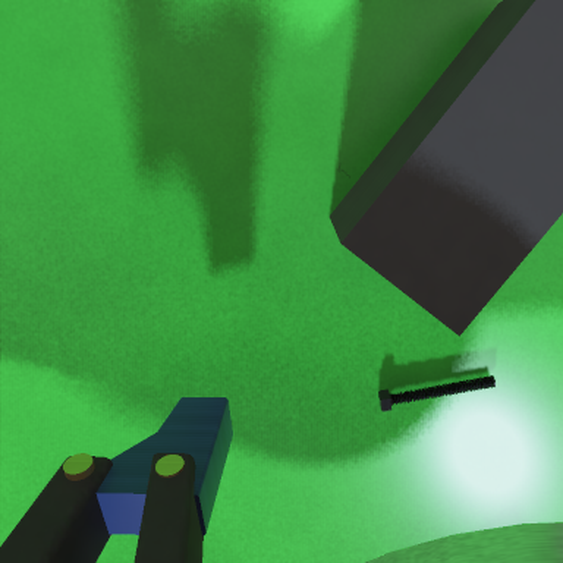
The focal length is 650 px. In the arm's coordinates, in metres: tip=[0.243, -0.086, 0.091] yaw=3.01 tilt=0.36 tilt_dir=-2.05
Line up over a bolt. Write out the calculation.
Bolt: at (433, 392)
Where the gripper would land: (453, 375)
Error right in the picture ≈ -0.005 m
Error up in the picture ≈ -0.003 m
Picture right, in the arm's axes = (cos(yaw), sin(yaw)) = (cos(3.01), sin(3.01)) = (-0.991, 0.131)
Picture up, in the arm's axes = (-sin(yaw), cos(yaw)) = (-0.131, -0.991)
Move = error right × picture right + error up × picture up = -0.005 × (-0.991, 0.131) + (-0.003) × (-0.131, -0.991) = (0.005, 0.002) m
New position = tip + move = (0.243, -0.086) + (0.005, 0.002) = (0.248, -0.084) m
Distance to move = √(0.005² + 0.002²) = 0.005 m
Lined up to begin with (within 0.02 m)? 0.005 < 0.02, so yes
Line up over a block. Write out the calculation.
Block: at (500, 150)
Where the gripper would land: (453, 375)
Error right in the picture ≈ -0.003 m
Error up in the picture ≈ 0.052 m
Picture right, in the arm's axes = (cos(yaw), sin(yaw)) = (cos(3.01), sin(3.01)) = (-0.991, 0.131)
Picture up, in the arm's axes = (-sin(yaw), cos(yaw)) = (-0.131, -0.991)
Move = error right × picture right + error up × picture up = -0.003 × (-0.991, 0.131) + 0.052 × (-0.131, -0.991) = (-0.004, -0.052) m
New position = tip + move = (0.243, -0.086) + (-0.004, -0.052) = (0.239, -0.138) m
Distance to move = √((-0.004)² + (-0.052)²) = 0.052 m
Lined up to begin with (within 0.02 m)? 0.052 ≥ 0.02, so no
